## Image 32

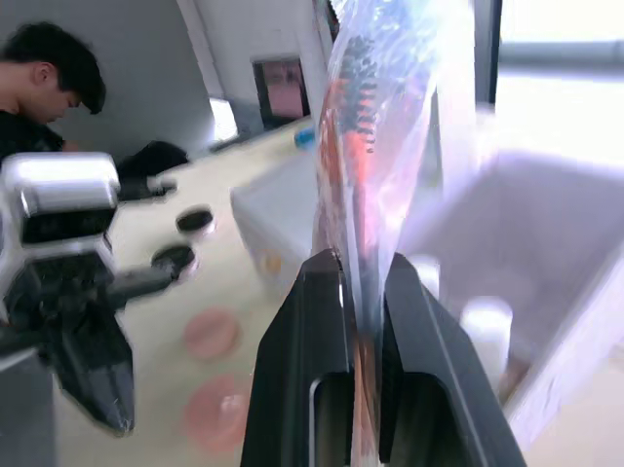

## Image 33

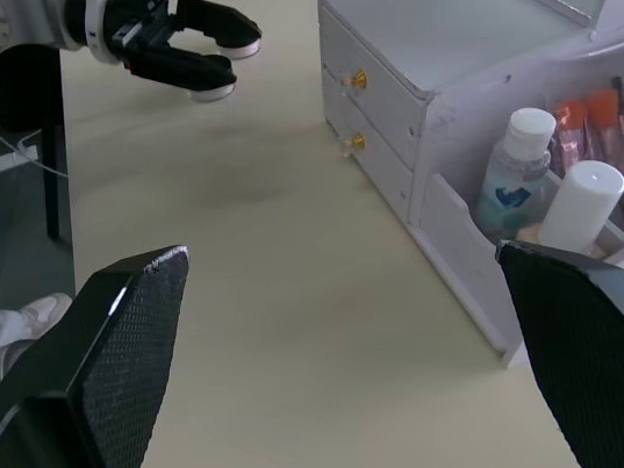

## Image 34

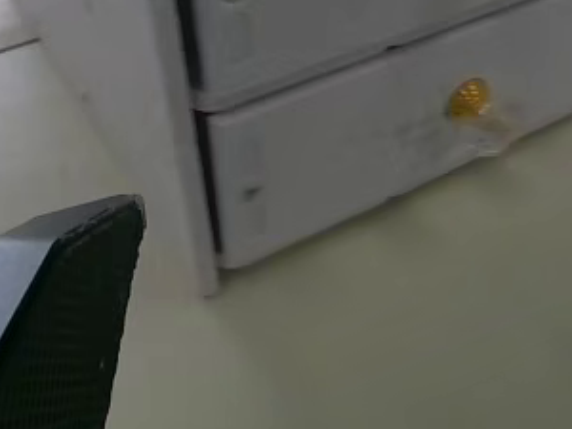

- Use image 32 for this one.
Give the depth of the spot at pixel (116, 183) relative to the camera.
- 21.2 centimeters
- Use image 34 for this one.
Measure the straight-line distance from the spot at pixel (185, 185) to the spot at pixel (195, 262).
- 2.5 centimeters
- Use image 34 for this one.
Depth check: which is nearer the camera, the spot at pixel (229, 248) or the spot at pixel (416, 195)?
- the spot at pixel (229, 248)
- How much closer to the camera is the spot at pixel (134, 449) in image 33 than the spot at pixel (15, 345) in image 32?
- 14.1 centimeters
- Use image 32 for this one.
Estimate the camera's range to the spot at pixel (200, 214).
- 59.9 centimeters
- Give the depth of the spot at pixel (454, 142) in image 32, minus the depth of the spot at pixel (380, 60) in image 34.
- 12.2 centimeters
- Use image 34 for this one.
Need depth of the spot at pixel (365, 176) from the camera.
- 20.9 centimeters
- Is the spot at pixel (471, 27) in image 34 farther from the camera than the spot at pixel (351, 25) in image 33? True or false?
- false
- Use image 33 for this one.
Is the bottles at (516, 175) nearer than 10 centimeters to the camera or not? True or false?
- false
